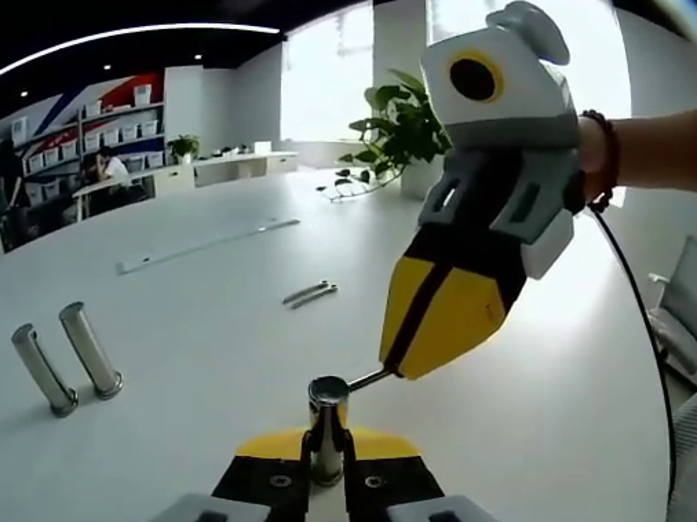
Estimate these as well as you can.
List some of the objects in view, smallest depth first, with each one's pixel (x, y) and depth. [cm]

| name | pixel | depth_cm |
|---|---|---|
| green potted plant | [402, 137] | 60.5 |
| green potted plant | [183, 149] | 271.9 |
| white desk | [247, 163] | 328.0 |
| white storage bin | [142, 94] | 338.9 |

